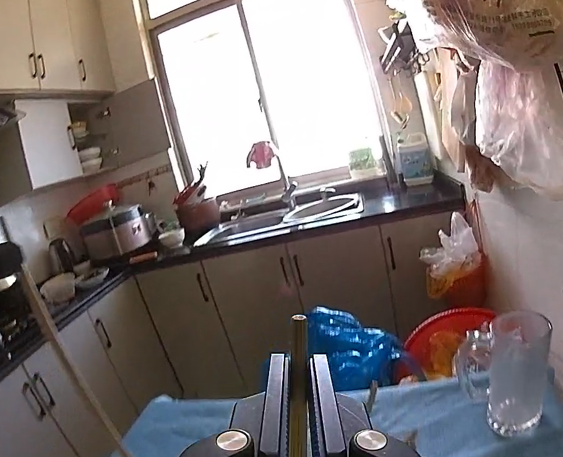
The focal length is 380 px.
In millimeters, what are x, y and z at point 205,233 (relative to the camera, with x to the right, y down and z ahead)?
(-376, 22, 1861)

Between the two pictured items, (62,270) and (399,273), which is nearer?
(399,273)

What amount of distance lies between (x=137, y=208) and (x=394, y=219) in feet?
3.812

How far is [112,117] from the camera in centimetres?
202.3

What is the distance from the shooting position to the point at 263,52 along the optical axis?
1.912m

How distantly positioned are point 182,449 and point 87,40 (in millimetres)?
2097

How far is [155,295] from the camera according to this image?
164.1cm

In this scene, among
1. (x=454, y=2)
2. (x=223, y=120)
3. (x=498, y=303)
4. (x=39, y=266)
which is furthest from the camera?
(x=223, y=120)

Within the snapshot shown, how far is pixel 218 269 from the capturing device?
154.9 centimetres

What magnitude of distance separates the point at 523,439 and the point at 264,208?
172.1cm

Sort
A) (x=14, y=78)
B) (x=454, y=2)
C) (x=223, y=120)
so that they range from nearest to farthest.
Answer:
1. (x=454, y=2)
2. (x=14, y=78)
3. (x=223, y=120)

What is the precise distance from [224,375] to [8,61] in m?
1.760

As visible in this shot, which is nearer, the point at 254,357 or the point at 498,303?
the point at 498,303

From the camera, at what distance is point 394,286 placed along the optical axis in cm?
142.3

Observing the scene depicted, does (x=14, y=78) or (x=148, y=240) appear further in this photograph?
(x=148, y=240)

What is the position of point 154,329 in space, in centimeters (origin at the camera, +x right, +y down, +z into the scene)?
(-60.6, 47.0, 169.3)

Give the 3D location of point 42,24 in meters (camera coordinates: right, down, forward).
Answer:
(-1.159, -1.031, 1.390)

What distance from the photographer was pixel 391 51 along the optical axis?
4.432 ft

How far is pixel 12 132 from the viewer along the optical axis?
134.6 cm

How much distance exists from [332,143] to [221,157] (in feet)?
2.045

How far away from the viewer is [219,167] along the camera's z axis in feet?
6.942

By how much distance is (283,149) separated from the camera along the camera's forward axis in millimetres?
2016

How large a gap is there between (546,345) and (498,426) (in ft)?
0.456
